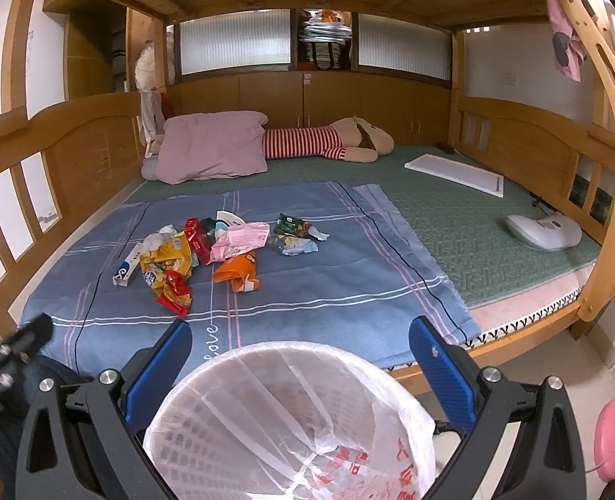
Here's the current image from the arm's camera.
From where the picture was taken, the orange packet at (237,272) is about eighteen inches away.
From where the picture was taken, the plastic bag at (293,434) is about thirteen inches away.
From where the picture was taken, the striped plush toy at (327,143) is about forty-eight inches away.
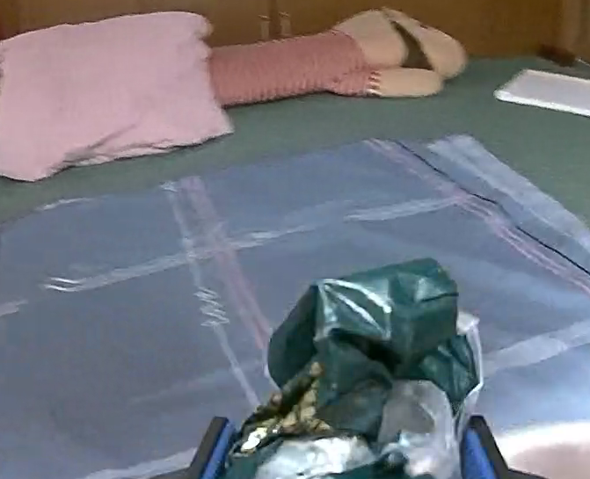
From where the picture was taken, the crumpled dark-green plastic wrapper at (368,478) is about three inches away.
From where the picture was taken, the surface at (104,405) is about seventeen inches away.
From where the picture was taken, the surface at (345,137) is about thirty-nine inches away.
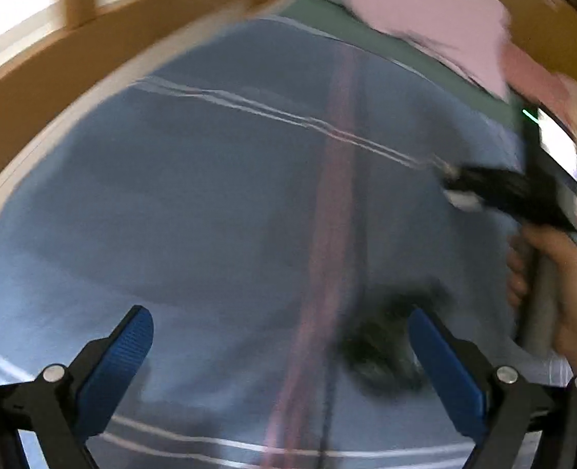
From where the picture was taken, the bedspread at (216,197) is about nine inches away.
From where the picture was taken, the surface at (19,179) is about eight inches away.
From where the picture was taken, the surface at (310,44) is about seventeen inches away.
